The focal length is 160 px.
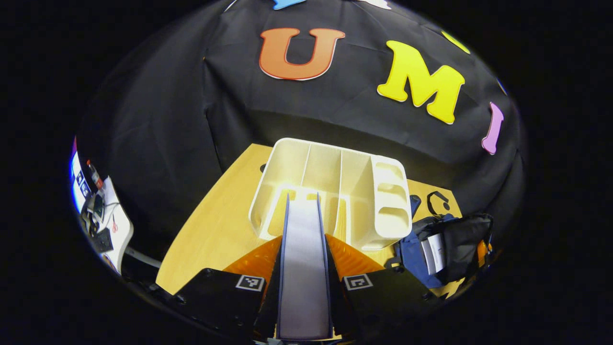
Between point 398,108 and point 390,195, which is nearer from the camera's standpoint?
point 390,195

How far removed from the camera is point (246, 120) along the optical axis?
612 millimetres

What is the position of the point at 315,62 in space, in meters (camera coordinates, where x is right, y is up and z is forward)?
(0.035, 0.440, 0.387)

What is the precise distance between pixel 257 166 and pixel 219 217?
0.26m

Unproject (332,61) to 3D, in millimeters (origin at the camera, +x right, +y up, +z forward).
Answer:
(90, 438, 374)

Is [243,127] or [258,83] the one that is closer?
[258,83]

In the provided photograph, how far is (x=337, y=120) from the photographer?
52.5 cm

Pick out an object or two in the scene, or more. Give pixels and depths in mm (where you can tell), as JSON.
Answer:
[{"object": "bookshelf", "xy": [335, 192]}, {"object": "book", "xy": [304, 258], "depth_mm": 102}]

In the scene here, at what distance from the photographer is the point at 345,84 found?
427mm

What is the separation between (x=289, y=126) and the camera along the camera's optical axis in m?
0.58

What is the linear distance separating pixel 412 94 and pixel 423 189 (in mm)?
497

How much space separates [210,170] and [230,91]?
1.697ft

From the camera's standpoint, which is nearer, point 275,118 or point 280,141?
point 280,141

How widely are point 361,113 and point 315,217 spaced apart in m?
0.49

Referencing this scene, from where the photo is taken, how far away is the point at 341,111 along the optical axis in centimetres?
49.9

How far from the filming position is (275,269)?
0.08 meters

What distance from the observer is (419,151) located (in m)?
0.50

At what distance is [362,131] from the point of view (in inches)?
20.70
